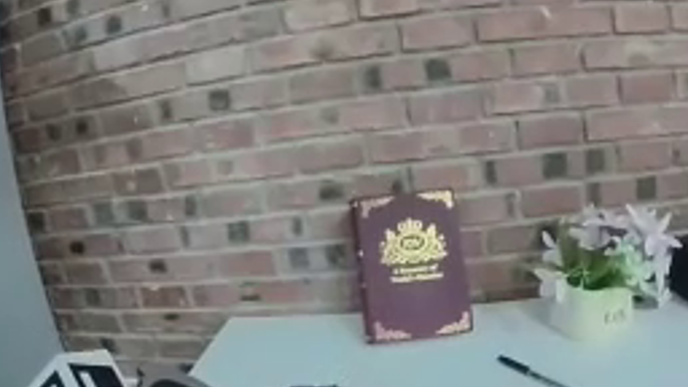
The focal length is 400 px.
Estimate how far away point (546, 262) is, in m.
0.62
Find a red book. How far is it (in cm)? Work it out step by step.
Location: (412, 280)
Endpoints: (402, 196), (420, 337)
Size in the image = √((420 − 402)² + (337 − 196)²) = 142 px
Real size ≈ 21.4 cm
Depth = focal length × real size / size in the image = 400 × 21.4 / 142 = 60.3 cm
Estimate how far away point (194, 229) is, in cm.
72.8
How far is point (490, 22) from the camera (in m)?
0.59
